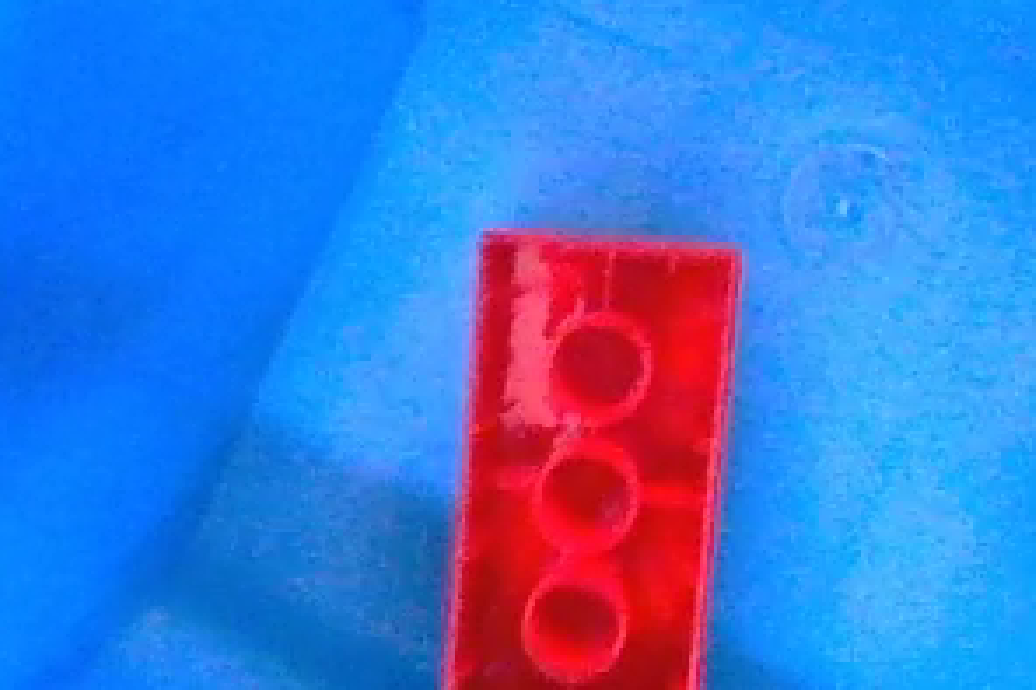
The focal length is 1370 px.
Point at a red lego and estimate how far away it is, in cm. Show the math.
Position in the image: (603, 337)
Edge pixels: (463, 487), (714, 510)
Span in the image = √((714 − 463)² + (510 − 487)²) = 252 px
True span ≈ 3.1 cm
Distance from the camera = focal length × true span / span in the image = 1370 × 3.1 / 252 = 16.9 cm
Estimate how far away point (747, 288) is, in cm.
18.6
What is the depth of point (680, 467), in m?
0.170
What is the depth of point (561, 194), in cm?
18.9
